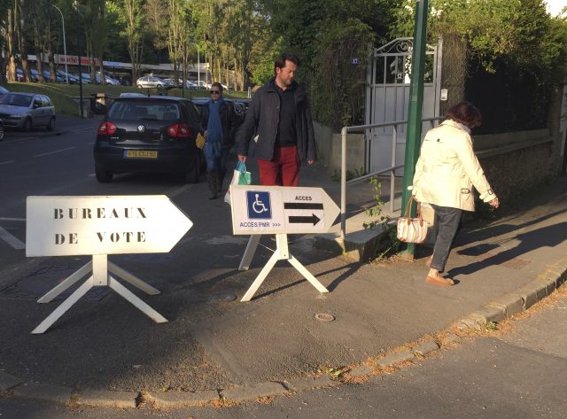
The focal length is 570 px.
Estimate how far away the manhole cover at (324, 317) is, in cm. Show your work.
Edge pixels: (314, 317), (334, 317)
Physical span ≈ 16.4 cm
Apparent span = 334 − 314 = 20 px
Distance from the camera = focal length × physical span / apparent span = 570 × 16.4 / 20 = 467.4 cm
